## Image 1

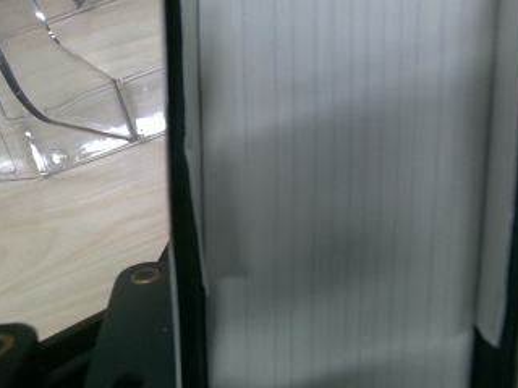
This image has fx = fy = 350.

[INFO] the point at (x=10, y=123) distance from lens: 25.4cm
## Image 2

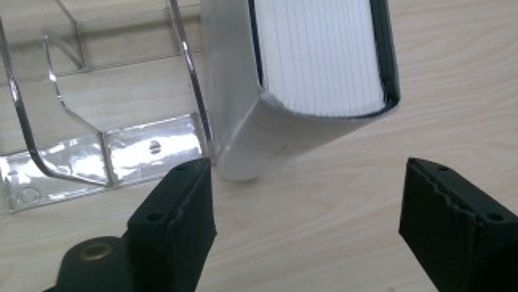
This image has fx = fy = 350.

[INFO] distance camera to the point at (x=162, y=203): 7.8cm
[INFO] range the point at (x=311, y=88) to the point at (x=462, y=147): 30.9cm
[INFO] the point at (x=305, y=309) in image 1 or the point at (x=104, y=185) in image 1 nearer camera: the point at (x=305, y=309) in image 1
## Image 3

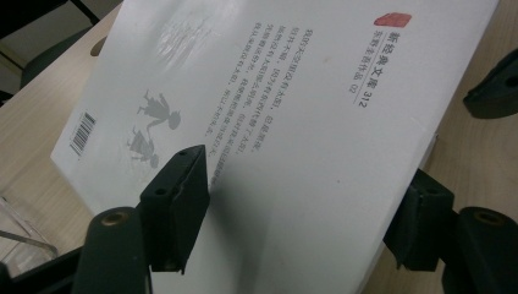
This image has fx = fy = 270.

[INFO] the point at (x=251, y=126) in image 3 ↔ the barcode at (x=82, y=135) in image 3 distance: 15.5cm
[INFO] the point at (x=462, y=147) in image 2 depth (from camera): 33.3cm
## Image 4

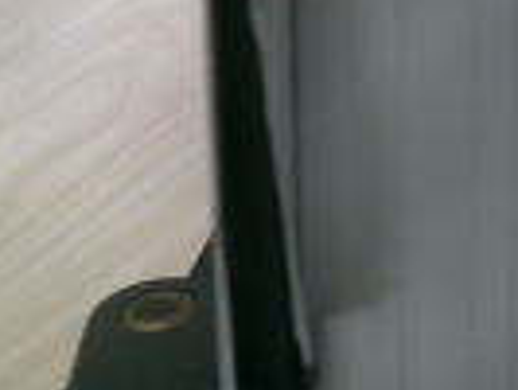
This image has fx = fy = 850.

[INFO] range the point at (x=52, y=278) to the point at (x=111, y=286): 1.8cm
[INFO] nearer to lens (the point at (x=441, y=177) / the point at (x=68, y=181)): the point at (x=441, y=177)
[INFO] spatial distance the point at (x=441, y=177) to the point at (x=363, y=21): 1.2cm
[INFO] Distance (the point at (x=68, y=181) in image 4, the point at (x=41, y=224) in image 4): 1.6cm
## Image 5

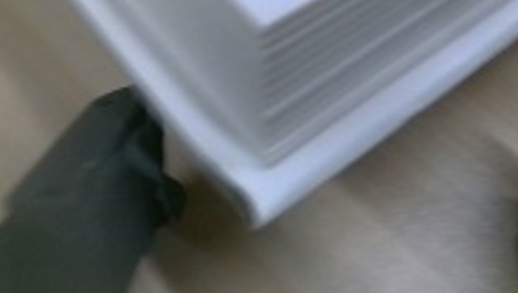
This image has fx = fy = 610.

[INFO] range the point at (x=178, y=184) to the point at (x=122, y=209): 2.9cm
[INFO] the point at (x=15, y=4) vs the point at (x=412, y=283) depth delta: 2.9cm
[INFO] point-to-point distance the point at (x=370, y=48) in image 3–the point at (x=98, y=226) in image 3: 9.5cm
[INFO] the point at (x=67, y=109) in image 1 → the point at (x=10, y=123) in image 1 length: 4.2cm
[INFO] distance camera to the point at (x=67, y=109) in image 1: 25.3cm
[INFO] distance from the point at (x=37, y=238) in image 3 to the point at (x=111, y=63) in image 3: 14.5cm
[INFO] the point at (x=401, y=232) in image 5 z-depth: 10.5cm
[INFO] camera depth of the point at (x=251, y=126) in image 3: 10.7cm
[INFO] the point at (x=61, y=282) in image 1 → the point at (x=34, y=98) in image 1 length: 13.8cm
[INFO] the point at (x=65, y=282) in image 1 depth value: 26.7cm
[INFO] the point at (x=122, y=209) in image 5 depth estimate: 8.0cm
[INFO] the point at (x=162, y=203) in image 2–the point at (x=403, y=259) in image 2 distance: 29.2cm
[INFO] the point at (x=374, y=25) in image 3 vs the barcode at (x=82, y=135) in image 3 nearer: the point at (x=374, y=25) in image 3
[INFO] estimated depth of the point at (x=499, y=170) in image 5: 10.8cm
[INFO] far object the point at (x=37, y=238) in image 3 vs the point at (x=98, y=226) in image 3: the point at (x=37, y=238) in image 3
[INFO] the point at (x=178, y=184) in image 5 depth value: 10.9cm
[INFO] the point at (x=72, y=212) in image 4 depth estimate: 27.6cm
